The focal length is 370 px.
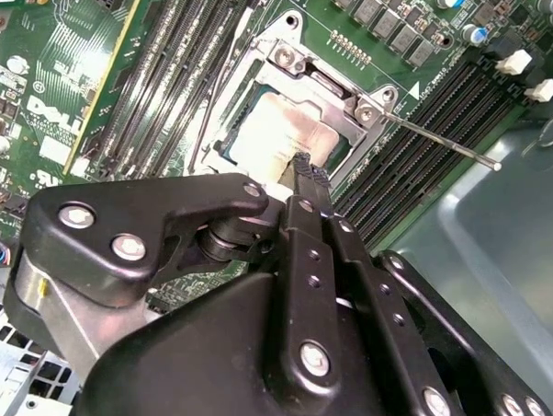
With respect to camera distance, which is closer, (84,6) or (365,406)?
(365,406)

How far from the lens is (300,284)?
80 millimetres

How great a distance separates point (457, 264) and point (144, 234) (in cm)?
15.2

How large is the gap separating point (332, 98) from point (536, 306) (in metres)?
0.117

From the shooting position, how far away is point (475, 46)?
159mm

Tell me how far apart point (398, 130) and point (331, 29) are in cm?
5.9

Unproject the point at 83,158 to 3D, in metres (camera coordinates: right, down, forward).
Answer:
(-0.090, -0.023, 0.168)

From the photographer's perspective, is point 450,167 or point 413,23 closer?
point 413,23

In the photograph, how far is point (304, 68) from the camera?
164mm

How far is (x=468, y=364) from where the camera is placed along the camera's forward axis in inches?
3.56

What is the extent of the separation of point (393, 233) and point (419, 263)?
0.025m

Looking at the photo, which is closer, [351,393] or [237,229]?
[351,393]

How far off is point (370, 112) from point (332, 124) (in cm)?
1.8

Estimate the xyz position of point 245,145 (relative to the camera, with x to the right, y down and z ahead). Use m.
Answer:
(-0.015, -0.030, 0.176)

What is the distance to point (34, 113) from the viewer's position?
6.83 inches

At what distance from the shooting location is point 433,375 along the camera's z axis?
7.2 centimetres

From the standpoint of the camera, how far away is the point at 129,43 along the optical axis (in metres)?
0.137

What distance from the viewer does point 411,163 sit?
0.186 metres

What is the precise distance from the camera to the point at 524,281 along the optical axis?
0.471 ft

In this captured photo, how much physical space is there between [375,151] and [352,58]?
0.157ft

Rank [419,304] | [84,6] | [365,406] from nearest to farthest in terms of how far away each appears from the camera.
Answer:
[365,406], [419,304], [84,6]

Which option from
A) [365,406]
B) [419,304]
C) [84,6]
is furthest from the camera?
[84,6]

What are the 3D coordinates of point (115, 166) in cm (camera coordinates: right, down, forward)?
(-8.1, -2.1, 18.1)
